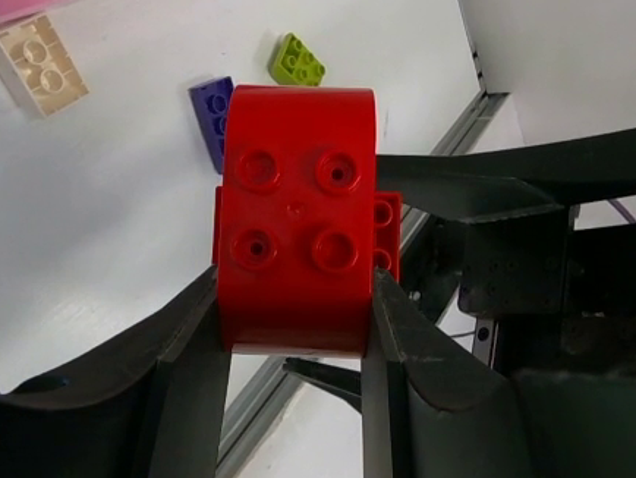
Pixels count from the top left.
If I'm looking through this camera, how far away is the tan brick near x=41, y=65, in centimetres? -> Looks like 29.4 centimetres.
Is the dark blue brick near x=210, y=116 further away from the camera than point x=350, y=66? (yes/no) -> No.
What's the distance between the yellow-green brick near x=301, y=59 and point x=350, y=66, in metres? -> Close to 0.093 metres.
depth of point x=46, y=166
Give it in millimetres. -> Point x=46, y=166 sits about 319 millimetres away.
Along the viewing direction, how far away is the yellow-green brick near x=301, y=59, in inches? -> 17.8 inches.
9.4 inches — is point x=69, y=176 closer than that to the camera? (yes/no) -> No.
